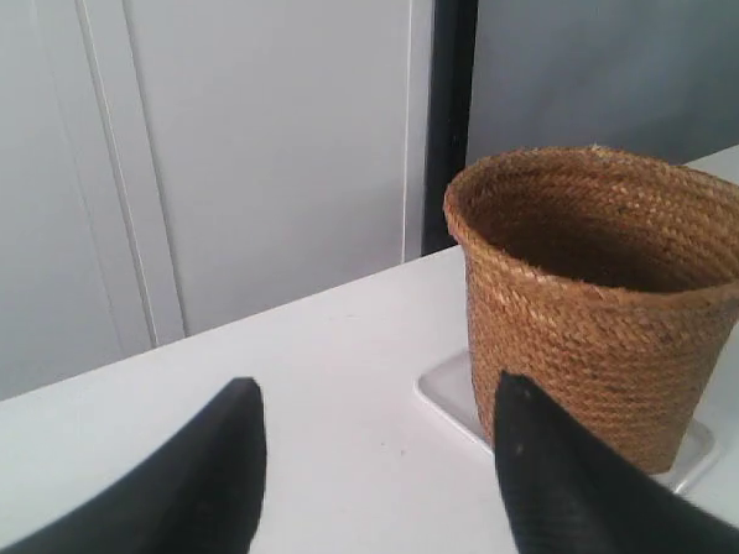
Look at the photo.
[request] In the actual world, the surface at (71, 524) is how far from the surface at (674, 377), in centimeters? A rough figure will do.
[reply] Around 47 cm.
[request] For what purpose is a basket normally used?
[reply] A basket is normally used for holding, storing or carrying items.
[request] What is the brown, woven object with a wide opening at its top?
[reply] It is a woven basket.
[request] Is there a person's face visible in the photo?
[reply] No, there is no person's face visible in the photo.
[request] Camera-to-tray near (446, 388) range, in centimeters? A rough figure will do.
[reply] 67 cm, roughly.
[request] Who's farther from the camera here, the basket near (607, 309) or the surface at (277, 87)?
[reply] The surface at (277, 87) is further.
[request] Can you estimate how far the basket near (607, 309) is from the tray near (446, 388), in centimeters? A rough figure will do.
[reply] They're about 28 cm apart.
